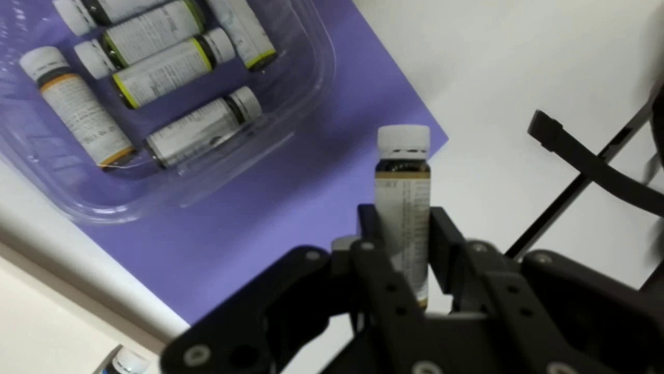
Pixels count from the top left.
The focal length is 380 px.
true width of the white-capped bottle at (199, 131) - 2.7 cm
the small bottle at (68, 94) width, estimated - 2.3 cm
the white-capped bottle at (199, 131) long side - 7.8 cm
Euclidean distance the plastic box at (97, 196) to the white-capped bottle at (199, 131) - 8.2 cm
